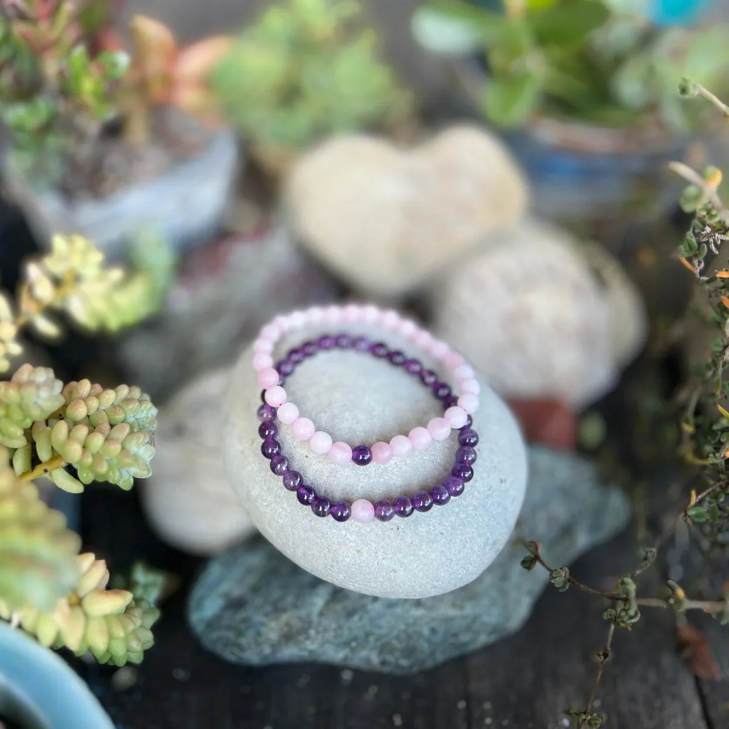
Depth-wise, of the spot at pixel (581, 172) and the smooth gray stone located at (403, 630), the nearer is the smooth gray stone located at (403, 630).
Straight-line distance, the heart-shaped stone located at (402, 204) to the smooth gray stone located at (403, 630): 18.1 cm.
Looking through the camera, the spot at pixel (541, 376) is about 44.1 cm away.
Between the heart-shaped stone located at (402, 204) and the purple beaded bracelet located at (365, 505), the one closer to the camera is the purple beaded bracelet.
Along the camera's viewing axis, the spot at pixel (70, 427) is 30.7 cm out.
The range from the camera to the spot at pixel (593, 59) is 51.1 cm.
